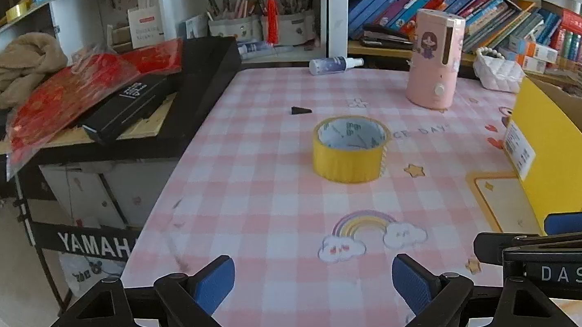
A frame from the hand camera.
Which way the pink cylinder moves to reach the tape roll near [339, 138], left or right in the image: left.
The yellow cardboard box near [555, 131] is the target; the vertical direction the pink cylinder needs to travel in the image is down.
Measured against the pink cylinder, the yellow cardboard box near [555, 131] falls to the right in the image.
